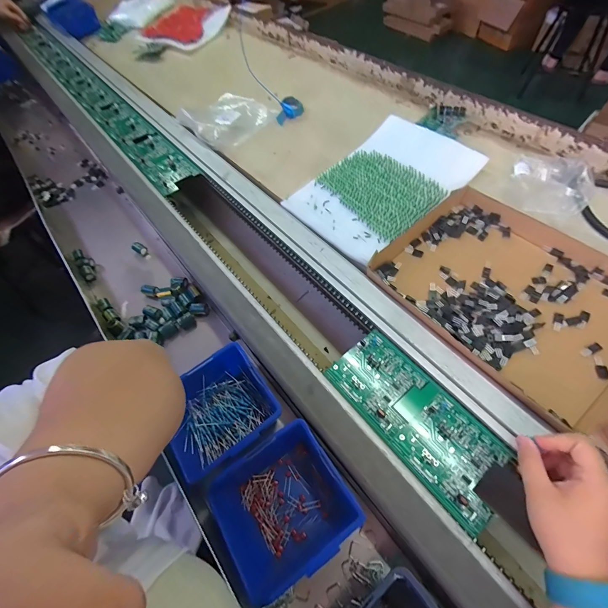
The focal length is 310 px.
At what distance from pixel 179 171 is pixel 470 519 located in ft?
2.496

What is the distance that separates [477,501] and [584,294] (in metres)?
0.310

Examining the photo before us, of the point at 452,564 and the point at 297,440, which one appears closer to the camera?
the point at 452,564

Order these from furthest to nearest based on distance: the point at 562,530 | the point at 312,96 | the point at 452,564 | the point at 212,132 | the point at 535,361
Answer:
1. the point at 312,96
2. the point at 212,132
3. the point at 535,361
4. the point at 452,564
5. the point at 562,530

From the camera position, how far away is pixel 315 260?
49.5 cm

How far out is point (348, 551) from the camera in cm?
34.3

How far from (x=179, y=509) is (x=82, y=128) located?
89.3 centimetres

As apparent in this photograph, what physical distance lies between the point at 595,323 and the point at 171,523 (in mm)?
623

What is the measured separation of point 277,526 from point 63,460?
0.293m

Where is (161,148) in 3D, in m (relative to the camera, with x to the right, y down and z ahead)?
(-0.333, -0.364, 0.731)

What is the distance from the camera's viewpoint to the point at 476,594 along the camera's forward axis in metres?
0.269

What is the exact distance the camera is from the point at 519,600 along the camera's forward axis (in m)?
0.268

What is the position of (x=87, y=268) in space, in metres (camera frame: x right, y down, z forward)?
(-0.413, -0.067, 0.597)

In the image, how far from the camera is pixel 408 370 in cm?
39.6

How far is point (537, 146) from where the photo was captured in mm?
568

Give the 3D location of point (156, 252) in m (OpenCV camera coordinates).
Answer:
(-0.303, -0.107, 0.641)

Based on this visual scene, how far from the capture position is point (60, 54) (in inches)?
45.78

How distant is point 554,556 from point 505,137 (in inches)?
25.84

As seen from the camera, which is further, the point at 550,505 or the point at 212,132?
the point at 212,132

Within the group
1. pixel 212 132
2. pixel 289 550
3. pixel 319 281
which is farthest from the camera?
pixel 212 132

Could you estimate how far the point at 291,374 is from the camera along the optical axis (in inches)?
15.73

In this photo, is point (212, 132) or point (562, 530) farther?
point (212, 132)

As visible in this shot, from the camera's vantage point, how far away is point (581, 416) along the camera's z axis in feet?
1.155
